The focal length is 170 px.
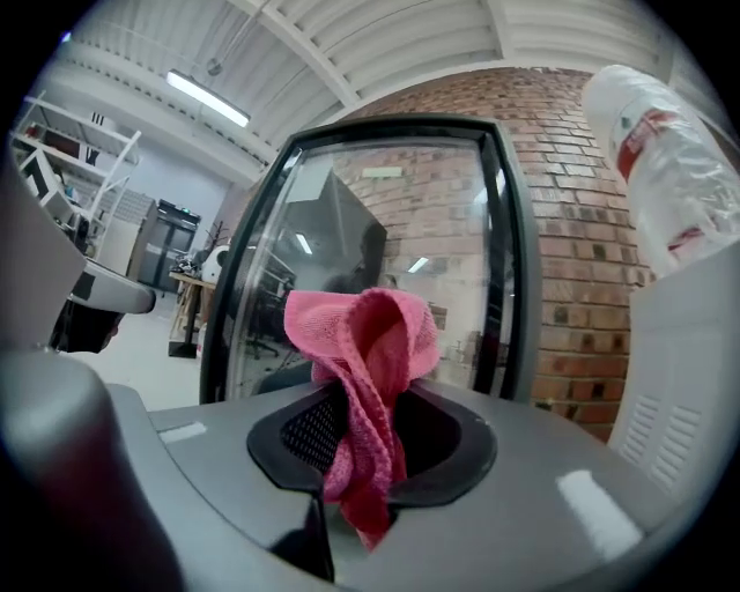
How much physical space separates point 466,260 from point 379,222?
0.364 ft

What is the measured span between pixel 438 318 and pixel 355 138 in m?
0.303

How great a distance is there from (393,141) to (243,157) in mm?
3317

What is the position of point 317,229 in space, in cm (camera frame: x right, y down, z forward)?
(-7.7, -8.7, 22.8)

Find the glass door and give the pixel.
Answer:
(382,254)

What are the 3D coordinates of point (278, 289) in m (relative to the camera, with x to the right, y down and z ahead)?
(-0.131, -0.004, 0.224)

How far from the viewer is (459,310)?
16.1 centimetres

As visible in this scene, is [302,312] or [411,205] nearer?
[302,312]

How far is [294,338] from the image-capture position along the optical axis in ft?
0.342

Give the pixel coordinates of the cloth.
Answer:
[364, 347]

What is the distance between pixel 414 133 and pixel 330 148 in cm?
14.6

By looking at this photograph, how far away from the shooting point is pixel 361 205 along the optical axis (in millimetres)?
220

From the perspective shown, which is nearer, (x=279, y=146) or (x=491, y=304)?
(x=491, y=304)

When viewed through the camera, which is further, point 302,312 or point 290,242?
point 290,242

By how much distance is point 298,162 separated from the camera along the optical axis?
0.261m

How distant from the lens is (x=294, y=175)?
0.847ft

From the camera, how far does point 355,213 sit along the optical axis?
219mm

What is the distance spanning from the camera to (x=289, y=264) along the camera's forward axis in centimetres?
22.7

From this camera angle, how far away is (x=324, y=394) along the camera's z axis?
8.1 centimetres
